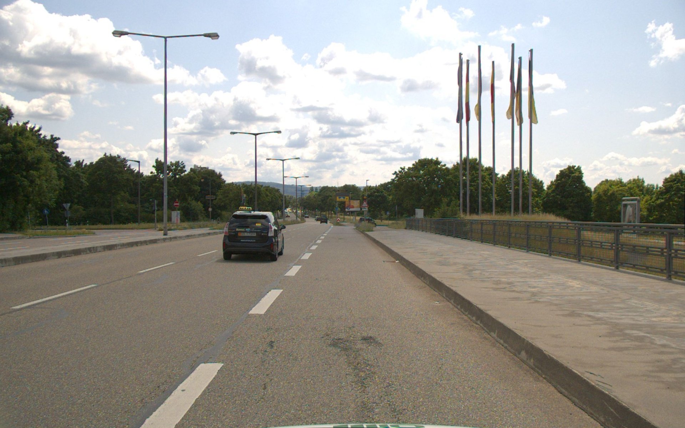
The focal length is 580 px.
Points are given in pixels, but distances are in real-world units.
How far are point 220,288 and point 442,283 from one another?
443cm

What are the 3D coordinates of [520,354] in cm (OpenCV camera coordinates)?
(190, 151, 635)

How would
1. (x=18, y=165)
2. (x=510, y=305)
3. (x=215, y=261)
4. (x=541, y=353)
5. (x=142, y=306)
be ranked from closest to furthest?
(x=541, y=353), (x=510, y=305), (x=142, y=306), (x=215, y=261), (x=18, y=165)

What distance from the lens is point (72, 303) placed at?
9.08m

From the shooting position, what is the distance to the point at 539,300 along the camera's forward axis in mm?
8716

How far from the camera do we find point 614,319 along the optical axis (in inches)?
280

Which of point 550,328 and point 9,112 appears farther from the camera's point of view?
point 9,112

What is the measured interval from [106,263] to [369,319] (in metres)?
10.1

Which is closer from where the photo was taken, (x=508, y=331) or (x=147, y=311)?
(x=508, y=331)

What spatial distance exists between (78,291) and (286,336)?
17.6 ft

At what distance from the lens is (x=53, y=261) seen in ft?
51.5

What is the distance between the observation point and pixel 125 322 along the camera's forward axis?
7.57 m

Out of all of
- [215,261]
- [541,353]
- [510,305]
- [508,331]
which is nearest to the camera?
[541,353]

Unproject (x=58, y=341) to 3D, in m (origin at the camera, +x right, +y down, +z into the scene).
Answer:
(-3.26, 1.41, 6.50)

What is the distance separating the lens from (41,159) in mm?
44348

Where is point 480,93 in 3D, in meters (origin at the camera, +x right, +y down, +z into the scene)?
(15.29, -12.91, 66.72)

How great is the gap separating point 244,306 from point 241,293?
1.58 meters

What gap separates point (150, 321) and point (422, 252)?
12828mm

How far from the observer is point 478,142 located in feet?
216

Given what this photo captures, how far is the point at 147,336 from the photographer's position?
22.3 feet

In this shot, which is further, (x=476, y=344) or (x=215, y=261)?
(x=215, y=261)

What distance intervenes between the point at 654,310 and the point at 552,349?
9.52 ft

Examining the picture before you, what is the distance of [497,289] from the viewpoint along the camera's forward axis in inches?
389
